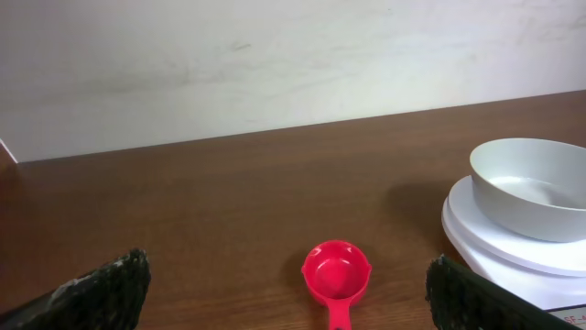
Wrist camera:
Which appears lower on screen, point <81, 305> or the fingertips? point <81, 305>
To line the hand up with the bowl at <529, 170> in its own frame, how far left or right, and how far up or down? right: 25.4 cm / down: 7.1 cm
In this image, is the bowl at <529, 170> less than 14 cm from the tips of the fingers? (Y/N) N
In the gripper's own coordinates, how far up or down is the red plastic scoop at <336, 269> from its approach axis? down: 14.3 cm
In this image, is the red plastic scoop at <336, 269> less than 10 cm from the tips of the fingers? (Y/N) N
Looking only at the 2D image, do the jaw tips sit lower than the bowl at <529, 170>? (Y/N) Y
